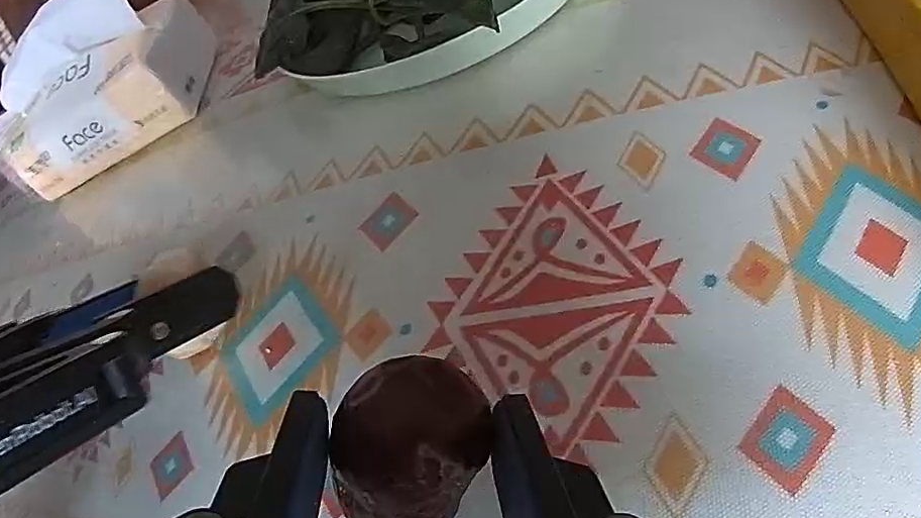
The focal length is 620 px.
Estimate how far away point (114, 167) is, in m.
0.367
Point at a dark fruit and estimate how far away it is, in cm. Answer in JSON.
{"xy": [410, 437], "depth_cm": 11.3}
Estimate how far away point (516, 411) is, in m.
0.111
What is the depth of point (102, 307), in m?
0.204
